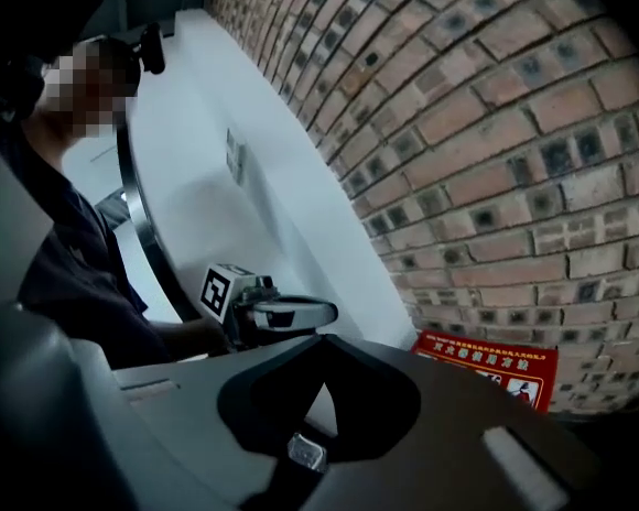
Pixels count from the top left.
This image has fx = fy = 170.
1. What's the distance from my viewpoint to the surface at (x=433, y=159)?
23.4 cm
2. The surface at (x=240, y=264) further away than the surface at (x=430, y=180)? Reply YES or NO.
YES
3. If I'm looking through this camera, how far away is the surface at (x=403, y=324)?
50.1 cm
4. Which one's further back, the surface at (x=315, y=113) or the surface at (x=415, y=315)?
The surface at (x=415, y=315)
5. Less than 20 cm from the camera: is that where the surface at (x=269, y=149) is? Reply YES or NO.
NO
